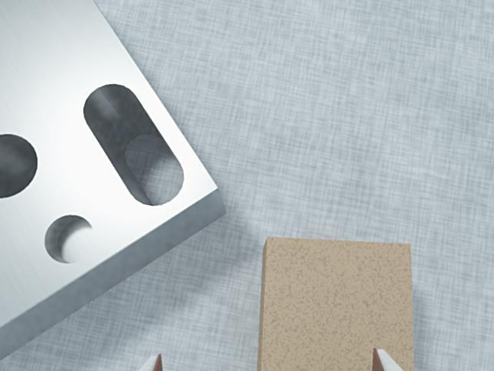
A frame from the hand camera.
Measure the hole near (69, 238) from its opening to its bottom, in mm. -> 14 millimetres
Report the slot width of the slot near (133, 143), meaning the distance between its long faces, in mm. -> 26 millimetres
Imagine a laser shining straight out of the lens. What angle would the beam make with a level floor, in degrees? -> 77 deg
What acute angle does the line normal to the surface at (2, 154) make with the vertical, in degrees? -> 90 deg
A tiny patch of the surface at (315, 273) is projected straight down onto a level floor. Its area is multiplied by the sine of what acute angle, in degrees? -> 90 deg
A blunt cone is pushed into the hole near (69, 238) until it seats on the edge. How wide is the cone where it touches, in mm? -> 21 millimetres
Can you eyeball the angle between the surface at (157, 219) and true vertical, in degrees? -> 90 deg
